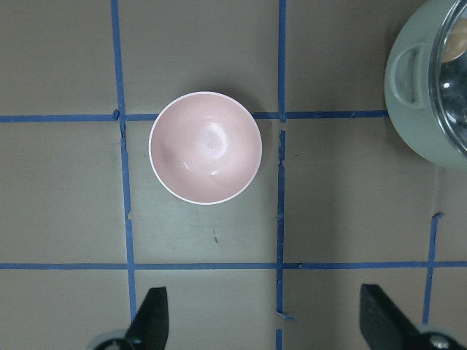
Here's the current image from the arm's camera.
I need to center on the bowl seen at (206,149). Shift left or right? Left.
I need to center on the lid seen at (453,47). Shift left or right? Right.
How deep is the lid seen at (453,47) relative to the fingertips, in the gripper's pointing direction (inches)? About 11.1 inches.
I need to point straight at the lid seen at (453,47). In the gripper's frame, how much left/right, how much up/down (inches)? Right: 10.3 inches and up: 7.5 inches.
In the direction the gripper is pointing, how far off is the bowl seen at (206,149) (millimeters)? About 352 millimeters.
